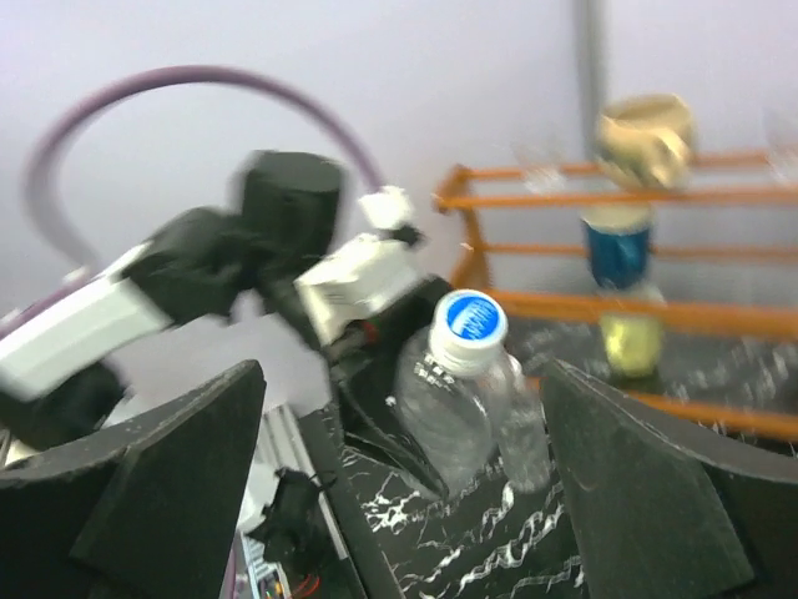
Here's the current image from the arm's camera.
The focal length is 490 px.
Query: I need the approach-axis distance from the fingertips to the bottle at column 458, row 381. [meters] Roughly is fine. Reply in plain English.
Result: Measured along the approach axis, the fingertips are short of the bottle at column 458, row 381 by 0.04 m.
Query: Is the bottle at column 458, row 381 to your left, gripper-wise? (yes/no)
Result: No
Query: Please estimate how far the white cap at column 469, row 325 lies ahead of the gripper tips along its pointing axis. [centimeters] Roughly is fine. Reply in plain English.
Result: In the pointing direction, the distance still to close between the jaws and the white cap at column 469, row 325 is 5 cm.
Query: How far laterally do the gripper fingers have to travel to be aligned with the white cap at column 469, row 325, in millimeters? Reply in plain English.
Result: Measured left/right from the fingertips, the white cap at column 469, row 325 sits 30 mm to the right.
